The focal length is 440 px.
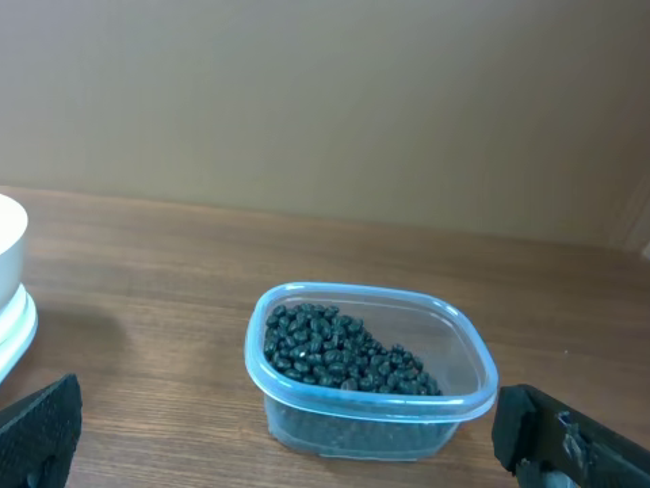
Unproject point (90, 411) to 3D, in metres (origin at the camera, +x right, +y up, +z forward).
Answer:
(-0.163, -0.116, 0.293)

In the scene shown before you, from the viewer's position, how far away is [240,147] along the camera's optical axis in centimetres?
59.2

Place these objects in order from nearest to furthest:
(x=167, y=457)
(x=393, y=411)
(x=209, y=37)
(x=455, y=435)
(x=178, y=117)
1. (x=393, y=411)
2. (x=167, y=457)
3. (x=455, y=435)
4. (x=209, y=37)
5. (x=178, y=117)

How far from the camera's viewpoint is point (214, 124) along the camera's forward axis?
0.575 metres

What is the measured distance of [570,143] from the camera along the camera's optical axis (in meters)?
0.619

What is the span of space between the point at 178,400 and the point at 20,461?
0.850 ft

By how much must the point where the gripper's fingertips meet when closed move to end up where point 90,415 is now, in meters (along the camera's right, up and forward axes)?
(-0.154, -0.083, 0.195)

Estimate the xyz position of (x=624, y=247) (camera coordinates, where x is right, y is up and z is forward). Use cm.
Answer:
(45.5, -0.5, 69.6)

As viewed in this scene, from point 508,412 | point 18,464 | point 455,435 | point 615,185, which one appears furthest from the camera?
point 615,185

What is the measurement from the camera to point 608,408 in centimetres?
37.8

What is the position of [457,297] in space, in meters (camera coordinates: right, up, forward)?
(0.146, -0.060, 0.500)

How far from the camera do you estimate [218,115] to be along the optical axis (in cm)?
57.1

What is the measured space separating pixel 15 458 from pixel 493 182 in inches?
25.58

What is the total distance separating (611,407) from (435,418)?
0.222 meters

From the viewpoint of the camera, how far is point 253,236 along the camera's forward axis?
0.555 metres

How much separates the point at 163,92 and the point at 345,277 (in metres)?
0.333

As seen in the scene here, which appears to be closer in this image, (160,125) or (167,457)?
(167,457)

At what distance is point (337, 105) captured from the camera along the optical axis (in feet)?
1.886

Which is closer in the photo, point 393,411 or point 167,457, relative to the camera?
point 393,411

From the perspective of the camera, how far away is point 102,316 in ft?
1.241

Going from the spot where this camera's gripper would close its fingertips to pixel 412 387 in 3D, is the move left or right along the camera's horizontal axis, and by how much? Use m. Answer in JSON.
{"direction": "right", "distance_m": 0.063}

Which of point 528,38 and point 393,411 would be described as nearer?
point 393,411

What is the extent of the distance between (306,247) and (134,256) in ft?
0.669

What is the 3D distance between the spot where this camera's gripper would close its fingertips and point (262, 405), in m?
0.246

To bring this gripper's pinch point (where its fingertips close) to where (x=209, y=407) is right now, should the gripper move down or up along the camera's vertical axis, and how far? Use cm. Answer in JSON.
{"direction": "down", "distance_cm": 8.4}

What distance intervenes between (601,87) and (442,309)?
1.451ft

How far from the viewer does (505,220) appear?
26.27 inches
